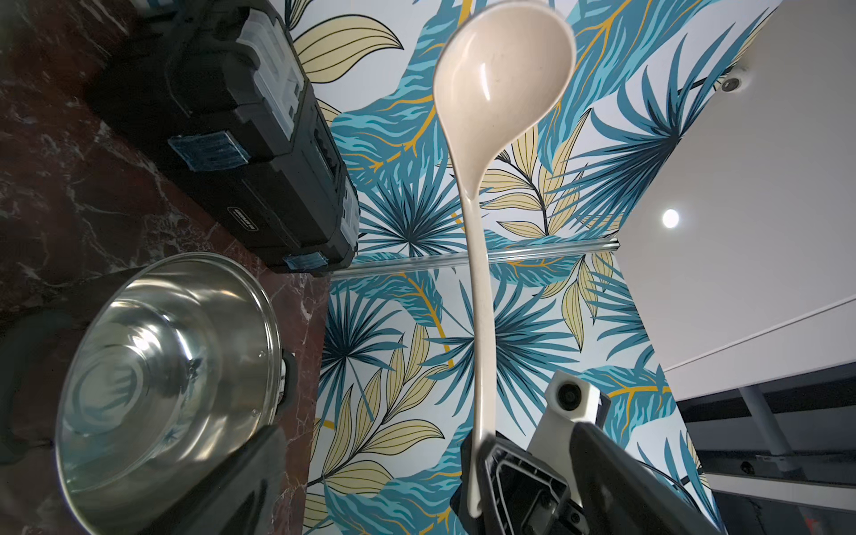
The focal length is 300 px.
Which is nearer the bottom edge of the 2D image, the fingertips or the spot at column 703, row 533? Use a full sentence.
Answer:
The spot at column 703, row 533 is nearer the bottom of the 2D image than the fingertips.
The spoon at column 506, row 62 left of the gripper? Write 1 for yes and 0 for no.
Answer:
0
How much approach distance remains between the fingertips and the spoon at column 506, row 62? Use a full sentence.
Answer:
Measured along the approach axis, the fingertips are short of the spoon at column 506, row 62 by 13.1 centimeters.
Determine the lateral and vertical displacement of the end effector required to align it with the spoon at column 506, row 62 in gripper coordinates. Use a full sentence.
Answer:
Aligning the claw with the spoon at column 506, row 62 in the end effector's frame takes 4.3 centimeters to the right and 10.7 centimeters up.
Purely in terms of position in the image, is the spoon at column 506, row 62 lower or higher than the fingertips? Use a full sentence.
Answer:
In the image, the spoon at column 506, row 62 appears higher than the fingertips.
